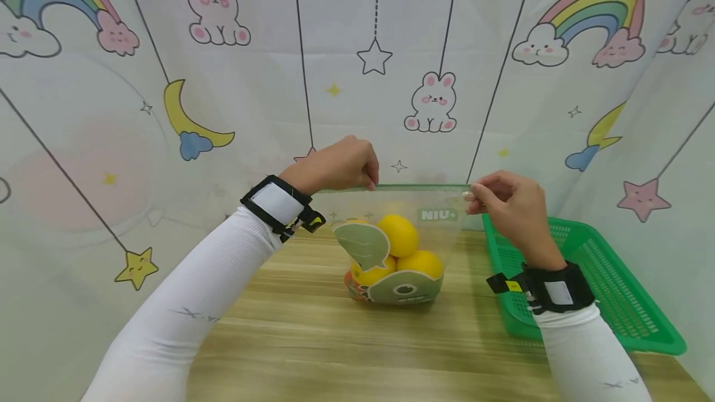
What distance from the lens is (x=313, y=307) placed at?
1.826 ft

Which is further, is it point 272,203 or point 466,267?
point 466,267

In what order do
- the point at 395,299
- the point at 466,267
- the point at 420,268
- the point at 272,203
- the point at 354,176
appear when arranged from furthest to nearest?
the point at 466,267, the point at 395,299, the point at 420,268, the point at 354,176, the point at 272,203

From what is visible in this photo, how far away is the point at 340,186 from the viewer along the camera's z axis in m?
0.351

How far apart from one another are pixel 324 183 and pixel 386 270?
24.1cm

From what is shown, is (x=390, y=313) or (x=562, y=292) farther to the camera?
(x=390, y=313)

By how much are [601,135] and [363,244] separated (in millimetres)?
618

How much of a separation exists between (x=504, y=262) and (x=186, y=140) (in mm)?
760

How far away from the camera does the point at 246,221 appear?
28.6 centimetres

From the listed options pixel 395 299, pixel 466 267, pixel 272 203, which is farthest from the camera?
pixel 466 267

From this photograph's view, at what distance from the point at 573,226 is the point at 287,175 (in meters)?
0.727

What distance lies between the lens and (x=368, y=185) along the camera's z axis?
0.414 metres

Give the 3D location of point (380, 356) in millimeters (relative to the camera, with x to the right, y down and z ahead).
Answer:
(32, 306, 482)

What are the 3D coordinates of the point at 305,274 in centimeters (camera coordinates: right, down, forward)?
(-13.3, 19.1, 63.8)

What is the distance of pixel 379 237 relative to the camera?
46.0 cm

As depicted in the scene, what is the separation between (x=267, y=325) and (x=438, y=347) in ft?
1.052

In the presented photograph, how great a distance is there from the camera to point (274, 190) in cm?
29.8

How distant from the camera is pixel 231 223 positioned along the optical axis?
28.9 centimetres

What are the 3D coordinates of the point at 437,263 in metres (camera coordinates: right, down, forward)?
(0.139, 0.128, 0.500)

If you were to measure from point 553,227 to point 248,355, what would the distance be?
763 mm

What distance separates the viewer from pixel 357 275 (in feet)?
1.657

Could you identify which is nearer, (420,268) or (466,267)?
(420,268)

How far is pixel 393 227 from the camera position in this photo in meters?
0.498
